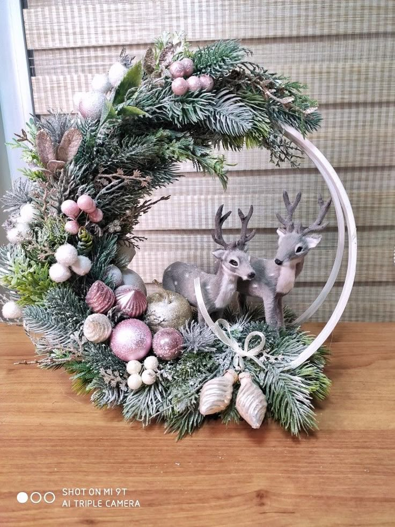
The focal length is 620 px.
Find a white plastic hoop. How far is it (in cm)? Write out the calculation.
Pixel: (351, 232)
Opposite edges: (317, 148), (326, 339)
Span in the image = sqrt((326 - 317)^2 + (339 - 148)^2) = 191 px
Actual span: about 18.8 cm
Distance from the camera = focal length * actual span / span in the image = 620 * 18.8 / 191 = 61.0 cm
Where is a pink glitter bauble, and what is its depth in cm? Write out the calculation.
Pixel: (131, 340)
Opposite edges: (116, 355), (145, 324)
Span in the image = sqrt((145 - 116)^2 + (355 - 324)^2) = 42 px
Actual span: about 4.3 cm
Distance from the camera = focal length * actual span / span in the image = 620 * 4.3 / 42 = 63.5 cm
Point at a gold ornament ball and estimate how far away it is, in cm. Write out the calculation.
Pixel: (167, 310)
Opposite edges: (145, 313), (190, 308)
Span in the image = sqrt((190 - 145)^2 + (313 - 308)^2) = 45 px
Actual span: about 4.8 cm
Distance from the camera = focal length * actual span / span in the image = 620 * 4.8 / 45 = 66.1 cm
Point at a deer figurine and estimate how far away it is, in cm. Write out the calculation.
Pixel: (283, 262)
Opposite edges: (266, 321), (320, 194)
Span in the image = sqrt((320 - 266)^2 + (321 - 194)^2) = 138 px
Actual span: about 14.6 cm
Distance from the camera = focal length * actual span / span in the image = 620 * 14.6 / 138 = 65.6 cm
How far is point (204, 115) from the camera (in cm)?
60.5
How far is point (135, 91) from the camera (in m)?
0.61
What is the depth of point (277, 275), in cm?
65.6
